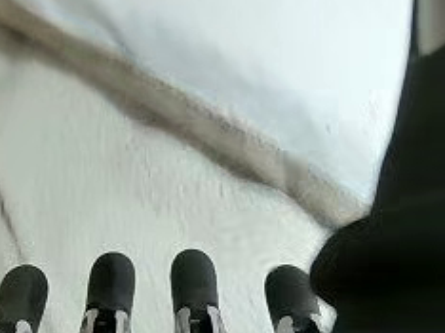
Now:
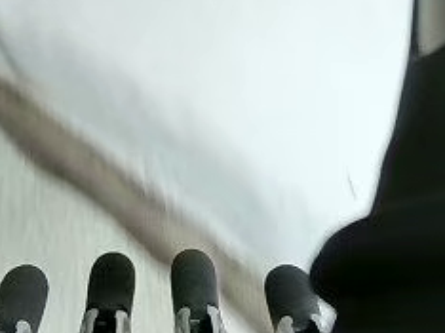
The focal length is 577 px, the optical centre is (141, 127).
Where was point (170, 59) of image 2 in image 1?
[244, 32]
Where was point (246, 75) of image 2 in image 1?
[298, 41]
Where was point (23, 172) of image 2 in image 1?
[127, 126]
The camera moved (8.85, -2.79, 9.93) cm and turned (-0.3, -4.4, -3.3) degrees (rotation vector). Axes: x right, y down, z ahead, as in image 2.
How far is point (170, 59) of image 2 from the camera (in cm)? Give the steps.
Same point in image 1: (244, 32)
Lens distortion: small
Without the rotation = (244, 32) rotated by (0.3, 4.4, 3.3) degrees = (296, 35)
Parallax in x = 296 - 170 = 126 px
Pixels from centre = 296 - 141 = 155 px
Depth = (focal length * move right - pixels from centre * move ahead) / parallax = (577 * 8.85 - 155 * 9.93) / 126 = (5106.45 - 1539.15) / 126 = 3567.3 / 126 = 28.3 cm
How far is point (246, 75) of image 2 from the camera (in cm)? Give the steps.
Same point in image 1: (298, 41)
Lens distortion: small
Without the rotation = (298, 41) rotated by (0.3, 4.4, 3.3) degrees = (352, 46)
Parallax in x = 352 - 246 = 106 px
Pixels from centre = 352 - 141 = 211 px
Depth = (focal length * move right - pixels from centre * move ahead) / parallax = (577 * 8.85 - 211 * 9.93) / 106 = (5106.45 - 2095.23) / 106 = 3011.22 / 106 = 28.4 cm
